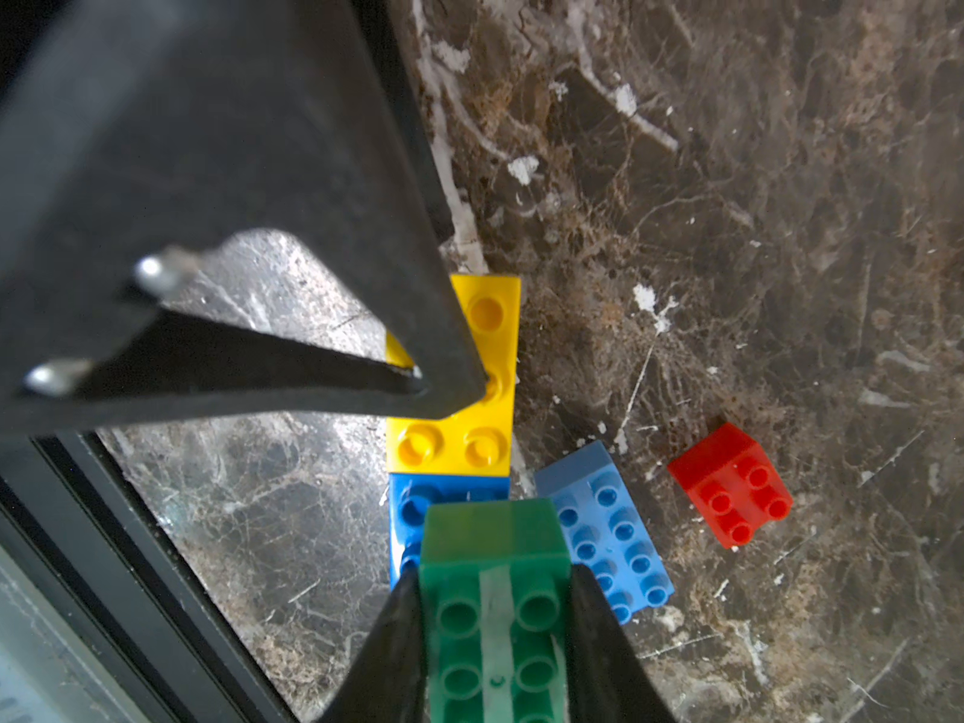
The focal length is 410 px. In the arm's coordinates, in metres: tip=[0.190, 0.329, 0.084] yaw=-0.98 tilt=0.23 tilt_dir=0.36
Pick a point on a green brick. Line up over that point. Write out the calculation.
Green brick: at (494, 553)
Where the gripper would land: (498, 591)
Gap right in the image ≈ -0.001 m
Gap up in the image ≈ 0.015 m
Image right, in the arm's axes = (cos(yaw), sin(yaw)) = (cos(-0.98), sin(-0.98)) = (0.557, -0.830)
Image up, in the arm's axes = (-sin(yaw), cos(yaw)) = (0.830, 0.557)
Move = gap right * image right + gap up * image up = -0.001 * (0.557, -0.830) + 0.015 * (0.830, 0.557) = (0.012, 0.009) m
Target = tip + move = (0.190, 0.329) + (0.012, 0.009) = (0.202, 0.338) m
Length of the move = sqrt(0.012^2 + 0.009^2) = 0.015 m
Lined up to begin with (within 0.02 m)? 0.015 < 0.02, so yes
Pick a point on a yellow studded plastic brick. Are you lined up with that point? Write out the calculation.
Yellow studded plastic brick: at (458, 445)
Where the gripper would land: (498, 591)
Gap right in the image ≈ -0.009 m
Gap up in the image ≈ 0.028 m
Image right, in the arm's axes = (cos(yaw), sin(yaw)) = (cos(-0.98), sin(-0.98)) = (0.557, -0.830)
Image up, in the arm's axes = (-sin(yaw), cos(yaw)) = (0.830, 0.557)
Move = gap right * image right + gap up * image up = -0.009 * (0.557, -0.830) + 0.028 * (0.830, 0.557) = (0.018, 0.023) m
Target = tip + move = (0.190, 0.329) + (0.018, 0.023) = (0.208, 0.352) m
Length of the move = sqrt(0.018^2 + 0.023^2) = 0.029 m
Lined up (within 0.02 m)? 0.029 >= 0.02, so no
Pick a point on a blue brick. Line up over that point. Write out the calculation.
Blue brick: at (607, 538)
Where the gripper would land: (498, 591)
Gap right in the image ≈ 0.046 m
Gap up in the image ≈ -0.028 m, after correcting for the viewing angle (in raw pixels, the point is above the landing spot)
Image right, in the arm's axes = (cos(yaw), sin(yaw)) = (cos(-0.98), sin(-0.98)) = (0.557, -0.830)
Image up, in the arm's axes = (-sin(yaw), cos(yaw)) = (0.830, 0.557)
Move = gap right * image right + gap up * image up = 0.046 * (0.557, -0.830) + (-0.028) * (0.830, 0.557) = (0.002, -0.054) m
Target = tip + move = (0.190, 0.329) + (0.002, -0.054) = (0.192, 0.275) m
Length of the move = sqrt(0.002^2 + (-0.054)^2) = 0.054 m
Lined up to begin with (within 0.02 m)? 0.054 >= 0.02, so no
